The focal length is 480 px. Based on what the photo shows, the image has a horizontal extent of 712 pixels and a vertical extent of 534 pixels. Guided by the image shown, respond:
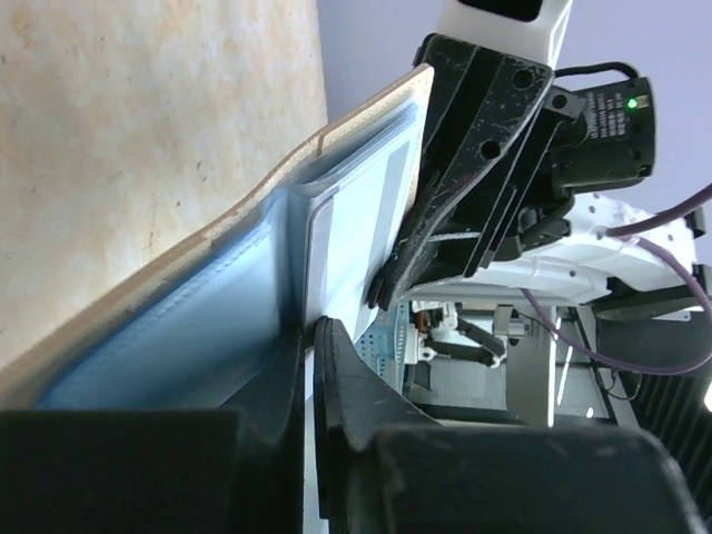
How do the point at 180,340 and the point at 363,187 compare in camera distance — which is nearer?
the point at 180,340

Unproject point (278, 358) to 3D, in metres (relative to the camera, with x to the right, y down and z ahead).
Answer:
(-0.018, 0.022, 0.112)

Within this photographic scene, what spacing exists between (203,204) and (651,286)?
1.383 ft

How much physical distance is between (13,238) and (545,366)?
107.4 centimetres

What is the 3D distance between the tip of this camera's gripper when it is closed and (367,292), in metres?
0.032

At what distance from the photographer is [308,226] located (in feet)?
0.393

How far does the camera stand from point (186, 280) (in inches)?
3.66

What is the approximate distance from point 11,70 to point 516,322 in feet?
3.568

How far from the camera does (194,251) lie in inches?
3.73

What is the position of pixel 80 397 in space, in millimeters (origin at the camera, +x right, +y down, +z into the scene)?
(-44, 21, 73)

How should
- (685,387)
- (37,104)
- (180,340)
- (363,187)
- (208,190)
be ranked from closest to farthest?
(180,340) < (363,187) < (37,104) < (208,190) < (685,387)

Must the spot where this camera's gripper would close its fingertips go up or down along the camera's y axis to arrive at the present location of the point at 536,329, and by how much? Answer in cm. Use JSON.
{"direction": "down", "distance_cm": 12.2}

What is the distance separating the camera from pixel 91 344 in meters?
0.074

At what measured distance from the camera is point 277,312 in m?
0.126

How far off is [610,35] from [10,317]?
0.731m

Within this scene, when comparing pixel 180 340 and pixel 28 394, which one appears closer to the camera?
pixel 28 394

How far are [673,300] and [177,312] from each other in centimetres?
50.8

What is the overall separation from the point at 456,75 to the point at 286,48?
1.119 ft

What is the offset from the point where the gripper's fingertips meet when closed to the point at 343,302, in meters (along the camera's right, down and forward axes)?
(0.007, -0.008, 0.009)

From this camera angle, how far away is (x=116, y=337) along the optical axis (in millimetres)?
78

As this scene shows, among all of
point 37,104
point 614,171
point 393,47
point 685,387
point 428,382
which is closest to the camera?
point 37,104

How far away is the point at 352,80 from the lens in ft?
2.372

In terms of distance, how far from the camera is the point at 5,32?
16.7 cm

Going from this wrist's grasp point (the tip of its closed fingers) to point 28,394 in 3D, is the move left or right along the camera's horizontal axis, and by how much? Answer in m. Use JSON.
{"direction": "left", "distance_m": 0.036}

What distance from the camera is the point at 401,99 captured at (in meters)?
0.146

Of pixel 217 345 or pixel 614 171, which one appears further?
pixel 614 171

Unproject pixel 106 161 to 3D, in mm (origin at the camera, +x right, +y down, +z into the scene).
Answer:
(-122, -51, 225)
